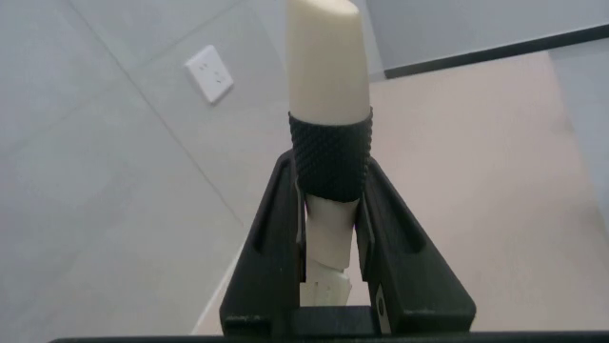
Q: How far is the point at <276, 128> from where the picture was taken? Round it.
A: 29 inches.
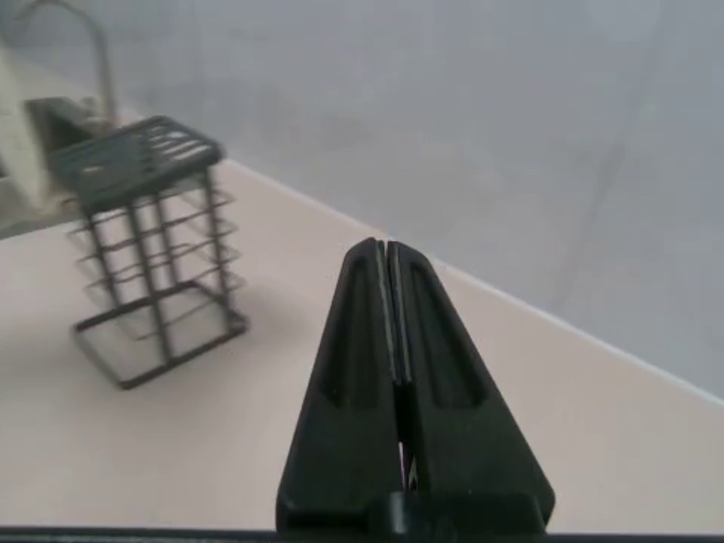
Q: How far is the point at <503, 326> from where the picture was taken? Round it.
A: 24 inches.
